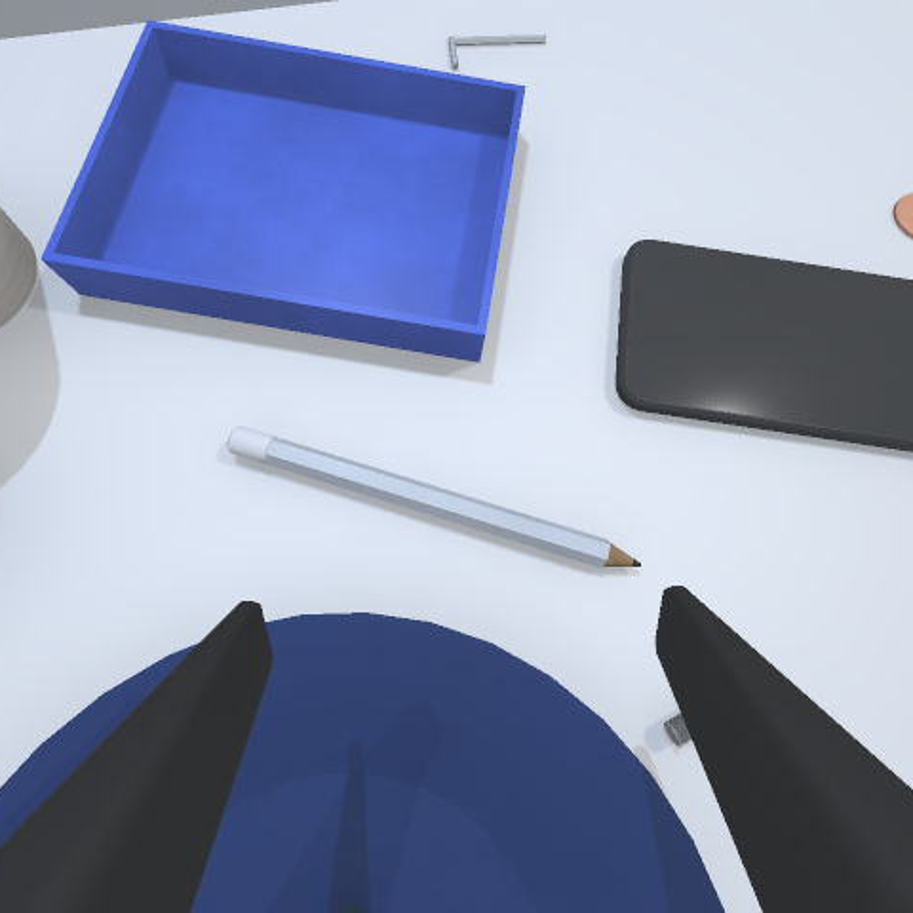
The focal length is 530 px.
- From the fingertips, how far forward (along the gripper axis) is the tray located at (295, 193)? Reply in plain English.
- Roughly 0.163 m ahead of the tips.
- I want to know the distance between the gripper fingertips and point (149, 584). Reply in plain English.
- 0.126 m.
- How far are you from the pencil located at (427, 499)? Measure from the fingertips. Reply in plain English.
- About 0.077 m straight-line.
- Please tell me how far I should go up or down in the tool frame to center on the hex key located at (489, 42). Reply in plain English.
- Should be 0.144 m up.
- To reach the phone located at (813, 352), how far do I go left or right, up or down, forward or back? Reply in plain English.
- You'd move 0.137 m right, 0.023 m up and 0.119 m forward.
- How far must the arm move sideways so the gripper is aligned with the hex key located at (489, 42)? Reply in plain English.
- 0.017 m right to line up with the hex key located at (489, 42).
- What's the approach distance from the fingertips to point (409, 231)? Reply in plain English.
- Estimated 0.154 m.
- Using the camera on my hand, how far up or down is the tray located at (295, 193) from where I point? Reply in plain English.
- Move 0.079 m up.
